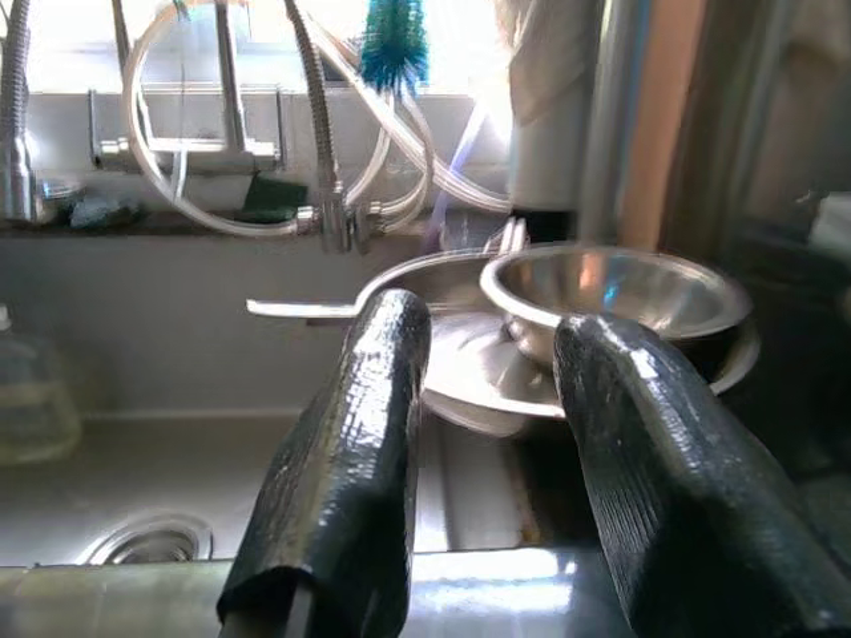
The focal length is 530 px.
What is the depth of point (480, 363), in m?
0.264
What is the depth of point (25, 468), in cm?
57.2
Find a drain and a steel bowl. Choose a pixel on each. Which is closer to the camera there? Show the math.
Drain: pixel (166, 537), depth ≈ 49.1 cm
Steel bowl: pixel (696, 309), depth ≈ 24.9 cm
Compare the depths: 24.9 < 49.1
Closer: steel bowl
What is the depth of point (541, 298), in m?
0.293
